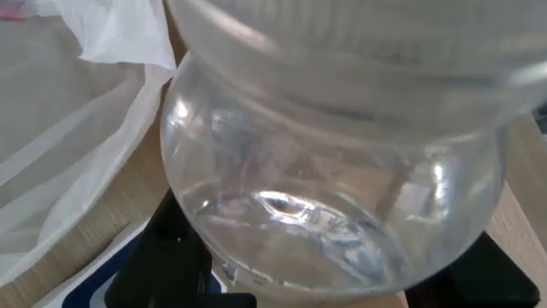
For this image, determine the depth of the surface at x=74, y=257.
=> 10.3 inches
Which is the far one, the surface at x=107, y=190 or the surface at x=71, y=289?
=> The surface at x=107, y=190
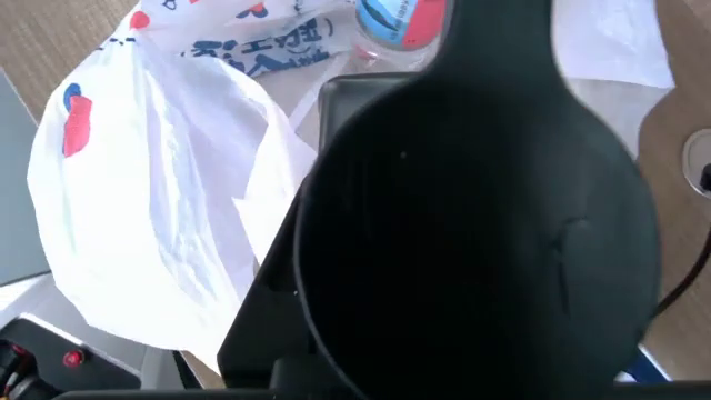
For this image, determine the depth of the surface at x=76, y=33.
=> 9.5 inches
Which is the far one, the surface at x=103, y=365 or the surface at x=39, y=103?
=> The surface at x=103, y=365
